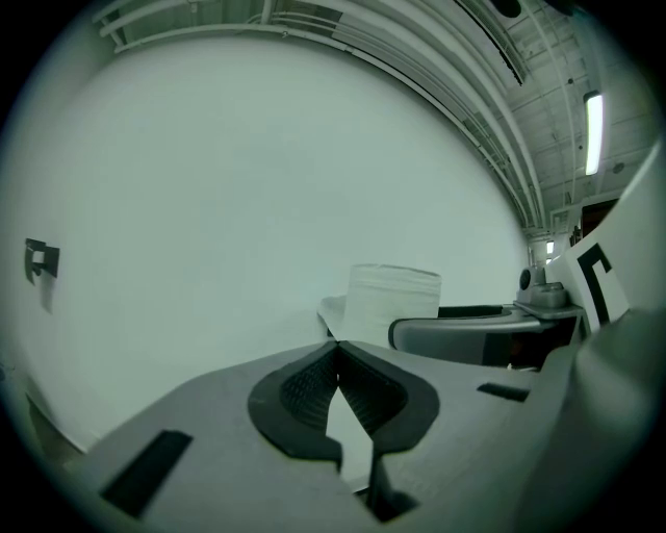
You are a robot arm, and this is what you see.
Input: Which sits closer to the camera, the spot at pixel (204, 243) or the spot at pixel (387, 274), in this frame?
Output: the spot at pixel (387, 274)
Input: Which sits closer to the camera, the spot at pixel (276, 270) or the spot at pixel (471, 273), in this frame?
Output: the spot at pixel (276, 270)
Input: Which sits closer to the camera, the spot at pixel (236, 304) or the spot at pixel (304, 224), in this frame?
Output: the spot at pixel (236, 304)
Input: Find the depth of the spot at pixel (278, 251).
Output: 352 millimetres
